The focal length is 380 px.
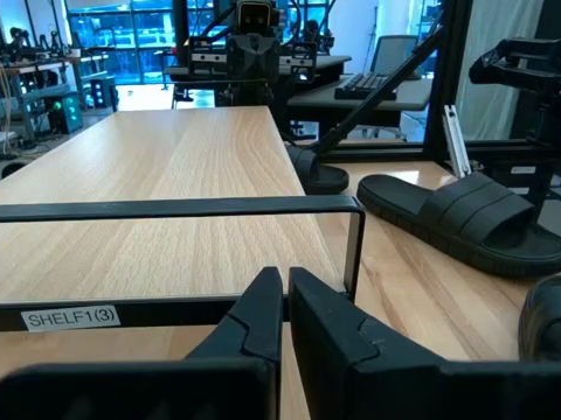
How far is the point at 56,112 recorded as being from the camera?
432.8cm

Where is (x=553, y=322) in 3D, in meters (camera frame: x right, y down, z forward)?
(0.174, 0.072, 0.255)

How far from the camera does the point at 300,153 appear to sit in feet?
2.029

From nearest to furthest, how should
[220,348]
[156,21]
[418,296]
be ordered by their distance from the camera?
[220,348]
[418,296]
[156,21]

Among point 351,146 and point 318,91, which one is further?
point 318,91

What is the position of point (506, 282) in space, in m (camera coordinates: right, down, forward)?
(0.230, 0.075, 0.404)

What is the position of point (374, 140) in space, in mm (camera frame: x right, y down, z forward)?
(205, -154, 858)

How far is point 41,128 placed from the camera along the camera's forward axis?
13.866 feet

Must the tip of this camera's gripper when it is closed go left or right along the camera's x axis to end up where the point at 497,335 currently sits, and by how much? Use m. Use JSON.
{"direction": "right", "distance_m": 0.182}

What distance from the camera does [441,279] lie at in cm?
40.6

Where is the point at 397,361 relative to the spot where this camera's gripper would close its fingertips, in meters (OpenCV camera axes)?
(0.017, 0.003, -0.051)

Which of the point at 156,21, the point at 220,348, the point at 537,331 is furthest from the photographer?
the point at 156,21

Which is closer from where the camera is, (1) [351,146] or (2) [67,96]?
(1) [351,146]

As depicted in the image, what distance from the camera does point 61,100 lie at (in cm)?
432.2

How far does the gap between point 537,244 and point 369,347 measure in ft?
1.406

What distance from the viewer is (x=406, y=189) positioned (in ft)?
1.784

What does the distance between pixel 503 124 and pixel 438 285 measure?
12.035 ft

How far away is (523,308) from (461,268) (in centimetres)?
9.4

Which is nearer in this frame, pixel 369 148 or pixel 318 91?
pixel 369 148

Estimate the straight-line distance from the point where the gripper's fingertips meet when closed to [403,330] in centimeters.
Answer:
26.3

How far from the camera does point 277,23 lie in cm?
55.5

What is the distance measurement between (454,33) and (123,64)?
466.9cm

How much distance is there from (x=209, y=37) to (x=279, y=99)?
555mm

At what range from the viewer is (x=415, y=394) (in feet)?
0.136

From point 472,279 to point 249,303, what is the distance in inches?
15.35

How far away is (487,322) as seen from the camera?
348 millimetres

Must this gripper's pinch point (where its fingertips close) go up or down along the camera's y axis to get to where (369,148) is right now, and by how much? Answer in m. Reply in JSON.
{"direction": "up", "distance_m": 0.147}
